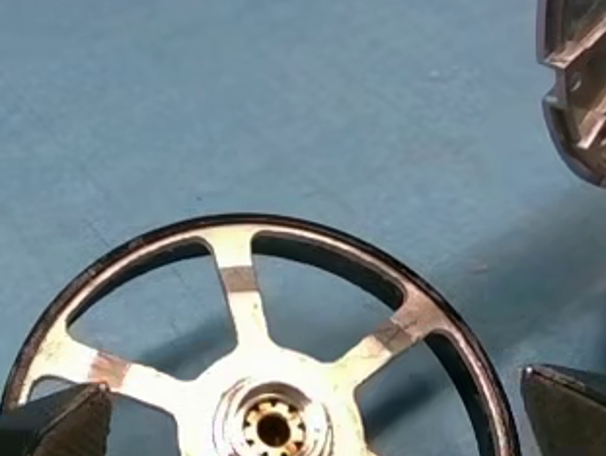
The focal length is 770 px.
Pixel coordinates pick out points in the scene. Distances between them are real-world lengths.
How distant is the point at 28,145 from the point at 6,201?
23 mm

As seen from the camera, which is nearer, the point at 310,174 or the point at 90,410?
the point at 90,410

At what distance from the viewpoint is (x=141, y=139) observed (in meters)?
0.220

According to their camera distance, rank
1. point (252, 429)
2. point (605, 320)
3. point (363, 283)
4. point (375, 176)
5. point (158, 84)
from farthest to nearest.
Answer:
point (158, 84) > point (375, 176) > point (605, 320) > point (363, 283) > point (252, 429)

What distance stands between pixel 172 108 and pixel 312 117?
0.042 metres

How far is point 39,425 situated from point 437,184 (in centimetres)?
13.8

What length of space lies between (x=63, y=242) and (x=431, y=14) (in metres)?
0.139

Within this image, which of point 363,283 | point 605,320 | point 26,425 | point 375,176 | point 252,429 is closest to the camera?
point 26,425

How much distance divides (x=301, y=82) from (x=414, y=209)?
0.062 m

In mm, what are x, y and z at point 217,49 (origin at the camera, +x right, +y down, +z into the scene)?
(-28, -57, 250)

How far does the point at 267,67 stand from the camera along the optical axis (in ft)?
0.792

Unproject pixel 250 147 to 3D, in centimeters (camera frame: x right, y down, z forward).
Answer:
(-1.5, -2.2, 21.5)

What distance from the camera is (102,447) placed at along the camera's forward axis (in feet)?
0.341

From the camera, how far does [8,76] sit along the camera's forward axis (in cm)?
24.4

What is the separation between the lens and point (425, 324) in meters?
0.135

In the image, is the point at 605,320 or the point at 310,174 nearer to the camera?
the point at 605,320

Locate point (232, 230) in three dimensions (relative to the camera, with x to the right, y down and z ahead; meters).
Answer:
(-0.013, 0.001, 0.137)

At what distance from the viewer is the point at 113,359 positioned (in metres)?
0.120

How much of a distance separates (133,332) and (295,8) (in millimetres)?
140

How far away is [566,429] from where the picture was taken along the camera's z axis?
0.097m

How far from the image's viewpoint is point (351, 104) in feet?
0.744

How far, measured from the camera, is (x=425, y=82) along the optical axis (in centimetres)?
23.1

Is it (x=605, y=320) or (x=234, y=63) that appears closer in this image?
(x=605, y=320)
